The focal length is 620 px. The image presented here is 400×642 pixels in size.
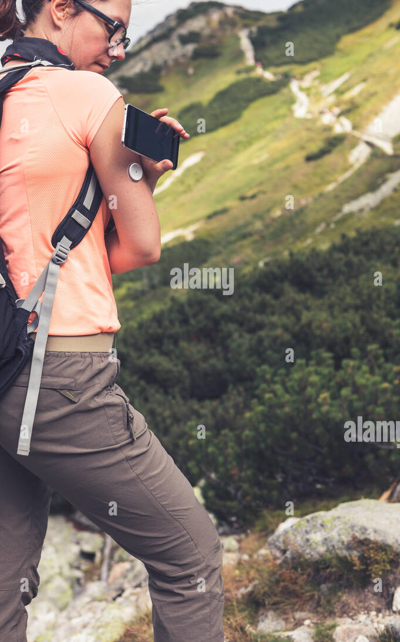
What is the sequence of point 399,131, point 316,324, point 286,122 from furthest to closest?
point 286,122 → point 399,131 → point 316,324

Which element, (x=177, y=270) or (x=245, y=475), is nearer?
(x=245, y=475)

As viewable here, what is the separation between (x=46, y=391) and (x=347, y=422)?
14.1ft

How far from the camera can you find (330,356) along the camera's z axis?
23.6 ft

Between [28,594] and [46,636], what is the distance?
4.90 metres

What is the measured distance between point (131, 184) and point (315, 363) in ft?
19.2

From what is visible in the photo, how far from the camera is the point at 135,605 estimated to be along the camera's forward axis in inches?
227

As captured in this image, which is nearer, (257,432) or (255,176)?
(257,432)

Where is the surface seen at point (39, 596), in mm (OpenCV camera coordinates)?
(-1935, 3333, 7550)

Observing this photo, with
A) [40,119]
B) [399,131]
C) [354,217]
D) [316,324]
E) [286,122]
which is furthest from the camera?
[286,122]

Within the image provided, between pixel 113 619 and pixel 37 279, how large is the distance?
4.25 metres

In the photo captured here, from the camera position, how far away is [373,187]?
2250cm

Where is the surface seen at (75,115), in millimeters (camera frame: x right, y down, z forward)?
(-362, -596, 1778)

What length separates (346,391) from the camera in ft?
18.6

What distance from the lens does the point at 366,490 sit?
5.77 m

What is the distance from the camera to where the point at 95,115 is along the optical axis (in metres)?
1.78

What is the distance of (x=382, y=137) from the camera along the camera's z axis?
101 feet

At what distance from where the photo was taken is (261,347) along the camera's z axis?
9.13 meters

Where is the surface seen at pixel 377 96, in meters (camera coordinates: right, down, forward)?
(10.18, -12.85, 35.02)

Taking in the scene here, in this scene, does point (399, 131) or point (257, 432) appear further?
point (399, 131)

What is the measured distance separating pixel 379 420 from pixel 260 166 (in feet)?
105

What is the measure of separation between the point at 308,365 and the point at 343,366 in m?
1.26

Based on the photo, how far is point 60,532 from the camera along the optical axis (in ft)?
28.8
